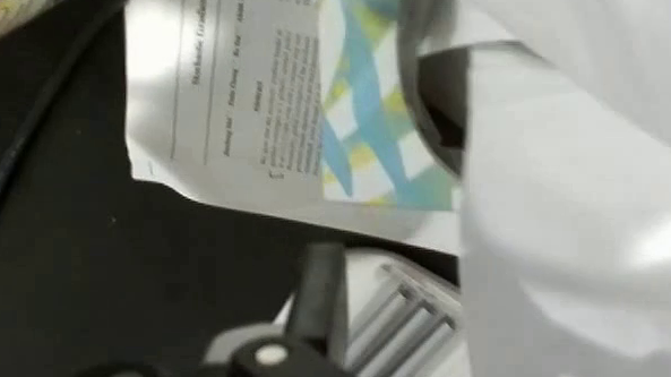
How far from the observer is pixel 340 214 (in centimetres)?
42.0

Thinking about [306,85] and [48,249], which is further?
[48,249]

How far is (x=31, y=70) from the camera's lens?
41.6 cm

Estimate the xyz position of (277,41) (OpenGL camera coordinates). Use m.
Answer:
(-0.025, 0.067, -0.381)

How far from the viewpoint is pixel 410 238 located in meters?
0.420

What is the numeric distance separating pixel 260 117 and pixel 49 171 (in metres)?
0.122

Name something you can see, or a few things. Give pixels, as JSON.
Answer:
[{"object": "white tissue", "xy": [652, 112]}]

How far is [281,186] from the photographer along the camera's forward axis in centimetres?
41.8

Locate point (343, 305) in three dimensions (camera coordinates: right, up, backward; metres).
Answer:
(0.002, -0.020, -0.142)

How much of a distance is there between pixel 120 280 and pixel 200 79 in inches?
5.43

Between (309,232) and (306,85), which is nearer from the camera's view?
(306,85)

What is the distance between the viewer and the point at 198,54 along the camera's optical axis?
39.2cm

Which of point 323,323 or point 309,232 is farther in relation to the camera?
point 309,232

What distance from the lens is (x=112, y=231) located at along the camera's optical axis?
1.500ft

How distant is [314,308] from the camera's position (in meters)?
0.132

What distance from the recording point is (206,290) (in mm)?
466

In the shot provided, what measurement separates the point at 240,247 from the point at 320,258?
305mm

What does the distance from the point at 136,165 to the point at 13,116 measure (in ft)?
0.213
